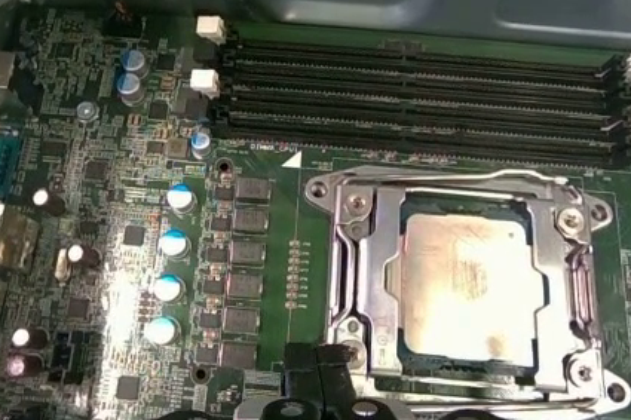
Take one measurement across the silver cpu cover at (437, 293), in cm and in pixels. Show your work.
Actual size ≈ 8.3 cm
Opposite edges: (328, 291), (595, 296)
Apparent size = √((595 - 328)² + (296 - 291)²) = 267 px
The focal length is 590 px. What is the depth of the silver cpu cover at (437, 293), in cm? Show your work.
Distance from the camera = focal length · actual size / apparent size = 590 · 8.3 / 267 = 18.3 cm
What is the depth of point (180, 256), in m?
0.186
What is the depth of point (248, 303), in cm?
18.4
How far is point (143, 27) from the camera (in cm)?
21.6
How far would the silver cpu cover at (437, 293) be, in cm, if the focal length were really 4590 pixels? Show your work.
Distance from the camera = focal length · actual size / apparent size = 4590 · 8.3 / 267 = 142.7 cm
